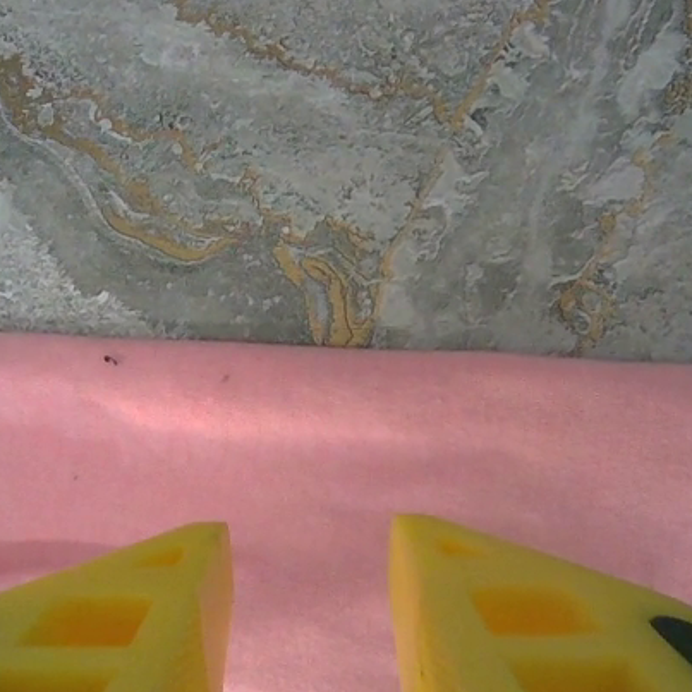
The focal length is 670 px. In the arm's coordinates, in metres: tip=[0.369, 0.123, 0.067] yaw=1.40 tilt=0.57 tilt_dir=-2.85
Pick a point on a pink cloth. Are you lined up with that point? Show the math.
Pink cloth: at (301, 435)
Spot straight below the gripper: (373, 479)
Offset right in the image: about -0.015 m
Offset up in the image: about 0.009 m
Image right, in the arm's axes = (cos(yaw), sin(yaw)) = (cos(1.40), sin(1.40)) = (0.170, 0.985)
Image up, in the arm's axes = (-sin(yaw), cos(yaw)) = (-0.985, 0.170)
Move = offset right * image right + offset up * image up = -0.015 * (0.170, 0.985) + 0.009 * (-0.985, 0.170) = (-0.011, -0.013) m
New position = tip + move = (0.369, 0.123) + (-0.011, -0.013) = (0.358, 0.110) m
Distance to move = sqrt((-0.011)^2 + (-0.013)^2) = 0.017 m
Lined up (within 0.02 m)? 0.017 < 0.02, so yes
